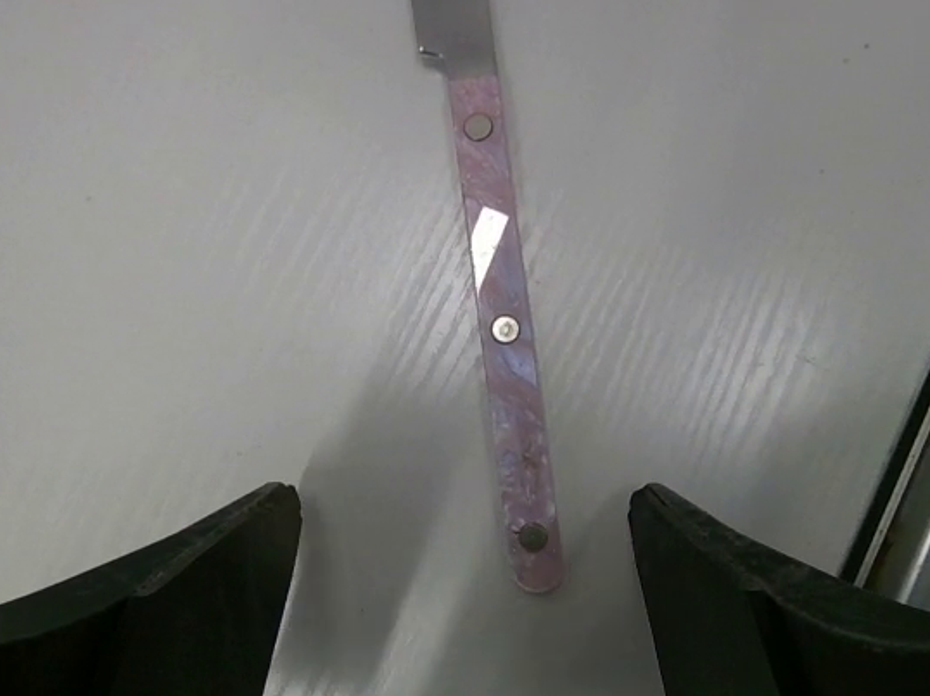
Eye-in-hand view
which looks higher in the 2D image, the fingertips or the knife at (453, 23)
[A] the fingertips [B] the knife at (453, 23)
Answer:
B
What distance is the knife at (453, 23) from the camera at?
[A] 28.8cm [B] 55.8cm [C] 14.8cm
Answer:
C
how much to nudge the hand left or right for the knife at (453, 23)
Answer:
0.2cm left
